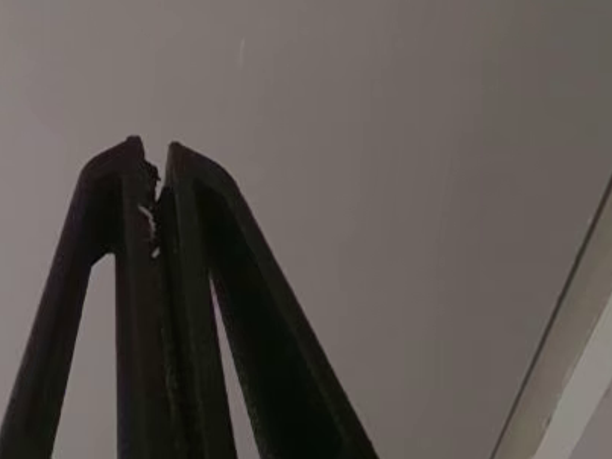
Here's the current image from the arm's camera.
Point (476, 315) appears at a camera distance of 76.4 cm.
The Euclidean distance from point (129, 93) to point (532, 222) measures 28.4 cm.
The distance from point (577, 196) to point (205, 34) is 27.2 cm.
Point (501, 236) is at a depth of 71.2 cm.
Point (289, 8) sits 57.5 cm from the camera.
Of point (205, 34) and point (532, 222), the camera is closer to point (205, 34).
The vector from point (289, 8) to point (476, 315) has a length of 29.5 cm.
